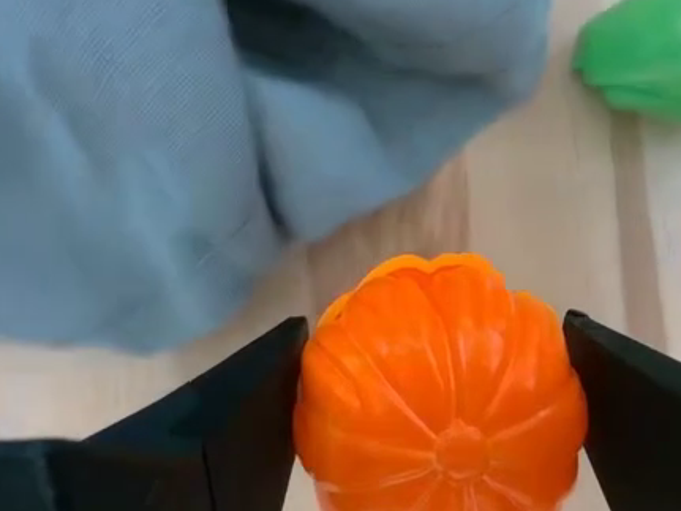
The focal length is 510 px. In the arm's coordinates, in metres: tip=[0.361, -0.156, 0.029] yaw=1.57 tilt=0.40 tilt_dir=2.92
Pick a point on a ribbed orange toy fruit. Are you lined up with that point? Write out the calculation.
Ribbed orange toy fruit: pixel (440, 410)
Spot straight below the gripper: (431, 339)
Error right in the image ≈ -0.005 m
Error up in the image ≈ -0.006 m
Image right, in the arm's axes = (cos(yaw), sin(yaw)) = (cos(1.57), sin(1.57)) = (0.001, 1.000)
Image up, in the arm's axes = (-sin(yaw), cos(yaw)) = (-1.000, 0.001)
Move = error right × image right + error up × image up = -0.005 × (0.001, 1.000) + (-0.006) × (-1.000, 0.001) = (0.006, -0.005) m
Goal = tip + move = (0.361, -0.156) + (0.006, -0.005) = (0.367, -0.161) m
Length of the move = √(0.006² + (-0.005)²) = 0.008 m
Lined up (within 0.02 m)? 0.008 < 0.02, so yes
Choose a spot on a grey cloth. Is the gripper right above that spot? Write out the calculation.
Grey cloth: pixel (149, 116)
Spot straight below the gripper: (431, 339)
Error right in the image ≈ -0.052 m
Error up in the image ≈ 0.042 m
Image right, in the arm's axes = (cos(yaw), sin(yaw)) = (cos(1.57), sin(1.57)) = (0.001, 1.000)
Image up, in the arm's axes = (-sin(yaw), cos(yaw)) = (-1.000, 0.001)
Move = error right × image right + error up × image up = -0.052 × (0.001, 1.000) + 0.042 × (-1.000, 0.001) = (-0.042, -0.052) m
Goal = tip + move = (0.361, -0.156) + (-0.042, -0.052) = (0.319, -0.208) m
Length of the move = √((-0.042)² + (-0.052)²) = 0.067 m
Lined up (within 0.02 m)? 0.067 ≥ 0.02, so no
